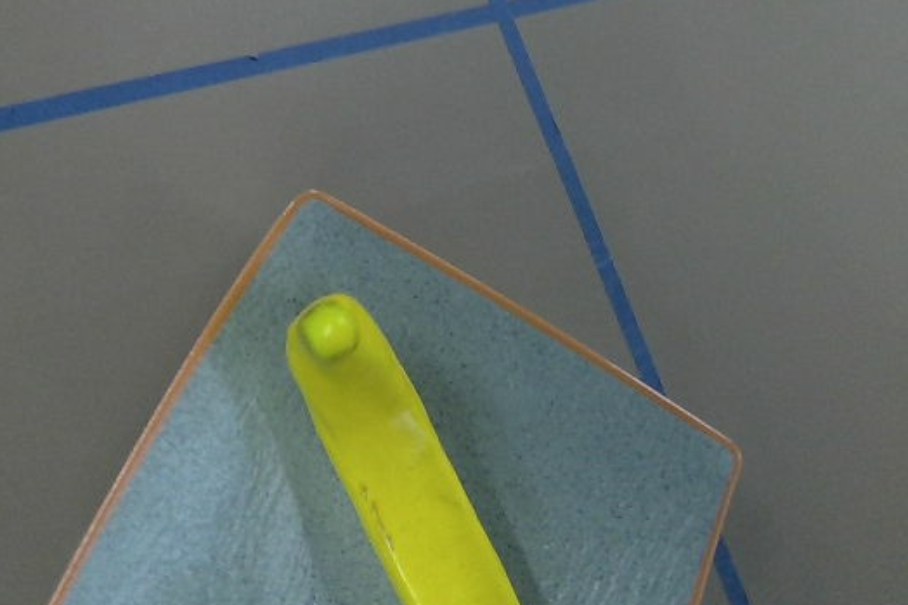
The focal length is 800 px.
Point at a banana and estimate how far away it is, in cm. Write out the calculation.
Pixel: (373, 425)
Edge pixels: (348, 493), (442, 447)
Size in pixels = √((442 − 348)² + (493 − 447)²) = 105 px
Physical size ≈ 3.5 cm
Depth = focal length × physical size / size in pixels = 800 × 3.5 / 105 = 26.7 cm
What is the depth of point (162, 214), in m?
0.34
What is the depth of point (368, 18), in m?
0.40
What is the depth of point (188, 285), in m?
0.34
